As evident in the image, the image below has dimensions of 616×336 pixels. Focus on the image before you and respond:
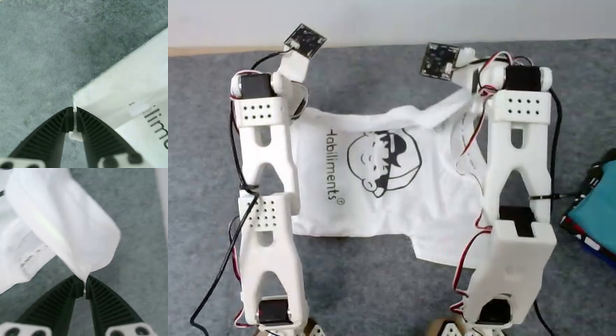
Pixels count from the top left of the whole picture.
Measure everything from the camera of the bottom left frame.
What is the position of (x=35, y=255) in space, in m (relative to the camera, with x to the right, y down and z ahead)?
(-0.063, 0.004, 0.210)

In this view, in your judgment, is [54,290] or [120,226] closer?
[54,290]

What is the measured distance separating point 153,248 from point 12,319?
28.8 cm

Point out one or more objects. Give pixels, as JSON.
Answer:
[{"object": "shirt", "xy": [67, 227]}]

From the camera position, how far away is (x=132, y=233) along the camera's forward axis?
0.292 m

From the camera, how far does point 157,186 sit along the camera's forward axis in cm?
28.8

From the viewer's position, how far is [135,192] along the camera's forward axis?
270 millimetres

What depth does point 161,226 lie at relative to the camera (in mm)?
320

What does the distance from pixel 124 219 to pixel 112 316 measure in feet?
0.712

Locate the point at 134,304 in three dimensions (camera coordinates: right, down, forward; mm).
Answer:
(115, 119, 352)

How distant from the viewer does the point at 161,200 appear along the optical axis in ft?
0.989

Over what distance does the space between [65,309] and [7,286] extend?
0.475ft

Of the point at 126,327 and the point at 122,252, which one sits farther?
the point at 122,252

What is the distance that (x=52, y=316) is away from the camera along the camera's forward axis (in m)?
0.088

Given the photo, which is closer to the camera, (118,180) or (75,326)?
(118,180)

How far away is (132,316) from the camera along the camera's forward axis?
84mm

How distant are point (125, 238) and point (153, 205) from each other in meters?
0.085

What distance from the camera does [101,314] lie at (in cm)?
8.8
